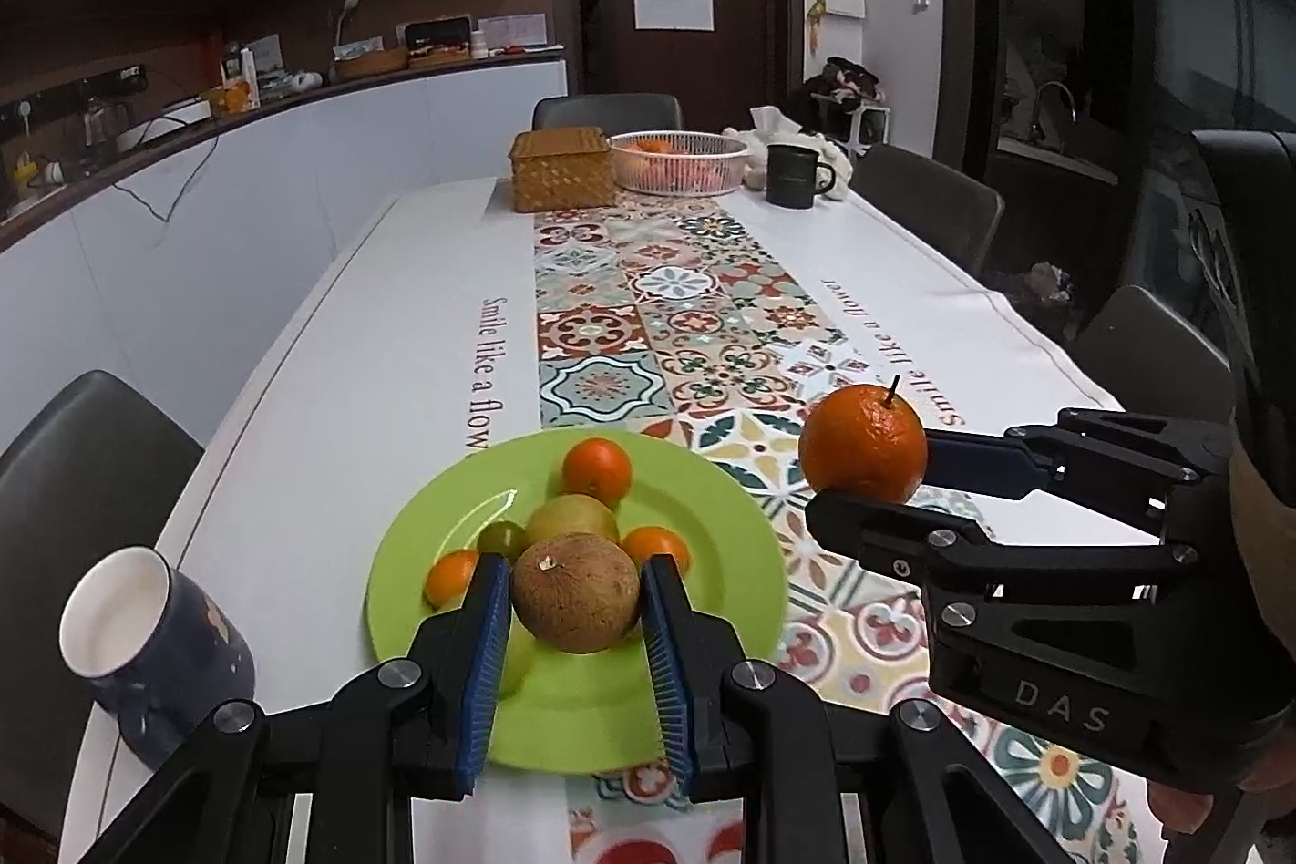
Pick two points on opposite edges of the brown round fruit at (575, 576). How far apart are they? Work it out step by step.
Physical span ≈ 2.6 cm
Opposite edges: (575, 533), (575, 653)
Span in the image = 653 − 533 = 120 px
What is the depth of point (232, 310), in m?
1.159
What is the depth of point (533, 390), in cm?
44.4
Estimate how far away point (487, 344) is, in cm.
50.8
